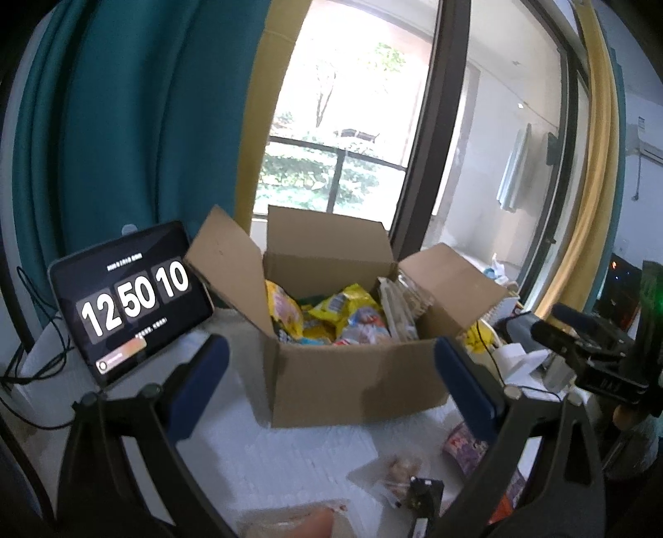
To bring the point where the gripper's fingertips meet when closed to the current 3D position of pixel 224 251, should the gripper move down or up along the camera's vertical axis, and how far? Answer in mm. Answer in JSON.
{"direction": "up", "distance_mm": 54}

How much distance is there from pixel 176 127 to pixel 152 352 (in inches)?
12.73

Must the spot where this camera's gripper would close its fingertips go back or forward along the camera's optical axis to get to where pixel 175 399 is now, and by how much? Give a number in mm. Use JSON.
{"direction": "back", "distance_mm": 70}

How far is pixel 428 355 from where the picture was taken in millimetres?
292

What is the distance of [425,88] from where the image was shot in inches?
18.98

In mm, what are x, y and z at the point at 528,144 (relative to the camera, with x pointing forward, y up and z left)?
(1158, 826, -1323)

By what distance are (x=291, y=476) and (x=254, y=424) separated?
83 millimetres

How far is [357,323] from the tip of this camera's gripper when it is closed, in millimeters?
208

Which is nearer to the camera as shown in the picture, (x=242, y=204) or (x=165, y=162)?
(x=165, y=162)

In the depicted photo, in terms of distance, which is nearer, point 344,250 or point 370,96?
point 344,250

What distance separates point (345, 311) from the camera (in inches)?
16.28

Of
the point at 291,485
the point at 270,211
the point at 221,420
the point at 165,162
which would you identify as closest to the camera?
the point at 291,485

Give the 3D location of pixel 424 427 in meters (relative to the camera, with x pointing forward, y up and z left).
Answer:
(0.307, -0.237, -0.142)

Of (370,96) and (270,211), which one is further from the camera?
(370,96)

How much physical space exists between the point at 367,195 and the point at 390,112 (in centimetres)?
81.8

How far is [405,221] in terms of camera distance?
1.934ft

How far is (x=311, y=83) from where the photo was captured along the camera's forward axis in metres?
1.564

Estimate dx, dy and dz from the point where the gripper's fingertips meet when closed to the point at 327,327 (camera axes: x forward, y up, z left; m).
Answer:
(0.297, -0.066, 0.004)

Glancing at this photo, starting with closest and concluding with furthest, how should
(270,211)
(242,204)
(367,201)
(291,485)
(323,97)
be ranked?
(291,485) < (242,204) < (270,211) < (323,97) < (367,201)

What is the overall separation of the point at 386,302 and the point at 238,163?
30.3 cm

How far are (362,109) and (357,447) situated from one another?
2.209 metres

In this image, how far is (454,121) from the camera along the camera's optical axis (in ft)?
1.578

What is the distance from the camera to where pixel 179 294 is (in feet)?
1.154

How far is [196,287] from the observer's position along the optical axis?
38.1 centimetres

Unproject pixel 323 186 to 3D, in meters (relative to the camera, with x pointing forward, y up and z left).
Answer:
(1.930, 0.643, 0.050)

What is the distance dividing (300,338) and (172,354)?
0.203m

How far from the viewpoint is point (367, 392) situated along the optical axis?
269 millimetres
